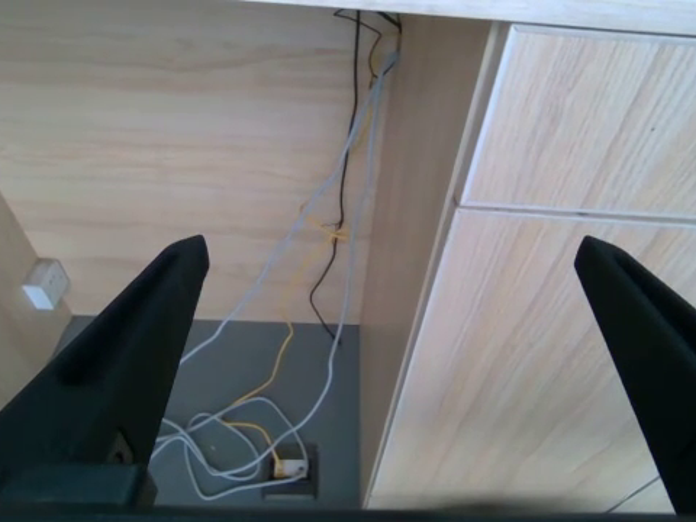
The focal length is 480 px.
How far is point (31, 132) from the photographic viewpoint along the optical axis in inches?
34.74

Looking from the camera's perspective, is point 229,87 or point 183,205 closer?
point 229,87

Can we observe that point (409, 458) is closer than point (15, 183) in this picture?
Yes

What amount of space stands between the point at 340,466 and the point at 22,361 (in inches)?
27.19

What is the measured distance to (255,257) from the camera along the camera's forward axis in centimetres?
107.2

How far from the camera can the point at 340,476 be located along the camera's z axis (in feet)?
3.296

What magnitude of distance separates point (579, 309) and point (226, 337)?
3.039ft

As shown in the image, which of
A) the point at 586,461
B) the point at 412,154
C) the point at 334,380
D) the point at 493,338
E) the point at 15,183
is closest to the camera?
the point at 493,338

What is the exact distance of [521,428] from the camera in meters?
0.575

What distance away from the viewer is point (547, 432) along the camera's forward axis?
0.579 m

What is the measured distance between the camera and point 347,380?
3.708 feet

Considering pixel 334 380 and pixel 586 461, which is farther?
pixel 334 380

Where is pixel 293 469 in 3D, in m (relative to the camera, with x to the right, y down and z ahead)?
(-0.110, 0.430, 1.006)

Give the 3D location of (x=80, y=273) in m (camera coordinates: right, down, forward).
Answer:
(-0.601, 0.031, 1.134)

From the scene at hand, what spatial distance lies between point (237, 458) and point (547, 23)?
0.988 metres

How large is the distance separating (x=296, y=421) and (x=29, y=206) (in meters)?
0.693

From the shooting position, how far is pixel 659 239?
0.356m

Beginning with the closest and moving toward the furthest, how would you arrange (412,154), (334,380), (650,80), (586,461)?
(650,80) → (412,154) → (586,461) → (334,380)

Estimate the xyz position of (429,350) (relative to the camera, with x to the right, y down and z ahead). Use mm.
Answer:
(78, 86, 463)

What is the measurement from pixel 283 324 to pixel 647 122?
1.021 metres

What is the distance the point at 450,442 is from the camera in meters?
0.614

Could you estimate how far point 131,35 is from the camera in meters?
0.757

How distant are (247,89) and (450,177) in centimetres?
56.7
